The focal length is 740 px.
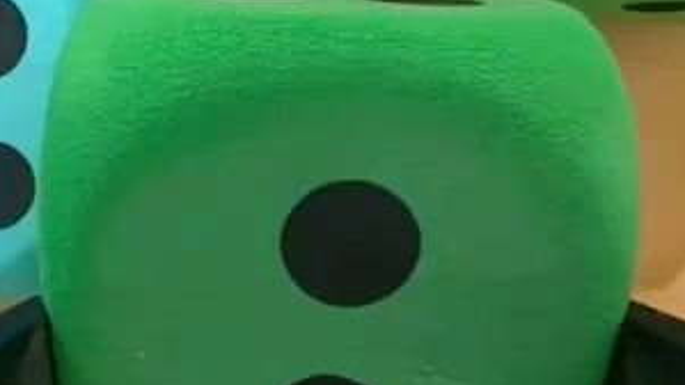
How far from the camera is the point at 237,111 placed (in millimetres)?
92

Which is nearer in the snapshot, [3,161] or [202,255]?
[202,255]

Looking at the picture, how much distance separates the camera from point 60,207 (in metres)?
0.094

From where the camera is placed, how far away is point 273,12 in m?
0.093

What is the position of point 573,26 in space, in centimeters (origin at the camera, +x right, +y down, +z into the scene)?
(2.9, -2.1, 9.9)

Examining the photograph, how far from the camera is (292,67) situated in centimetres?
9.1

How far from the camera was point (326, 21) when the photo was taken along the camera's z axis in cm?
9.2

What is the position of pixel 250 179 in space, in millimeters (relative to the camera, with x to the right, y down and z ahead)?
(-12, -2, 94)

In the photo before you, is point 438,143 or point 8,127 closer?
point 438,143

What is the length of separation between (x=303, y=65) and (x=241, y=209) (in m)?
0.020

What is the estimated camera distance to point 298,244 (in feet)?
0.315

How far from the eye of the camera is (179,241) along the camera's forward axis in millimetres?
95

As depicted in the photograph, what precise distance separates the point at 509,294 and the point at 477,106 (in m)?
0.025

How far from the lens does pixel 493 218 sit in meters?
0.096

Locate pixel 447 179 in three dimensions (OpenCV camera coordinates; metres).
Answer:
(0.013, -0.002, 0.094)

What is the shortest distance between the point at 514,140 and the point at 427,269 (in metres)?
0.019

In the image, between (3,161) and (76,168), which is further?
(3,161)

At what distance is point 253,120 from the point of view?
9.2cm

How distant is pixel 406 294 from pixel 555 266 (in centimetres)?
1.9
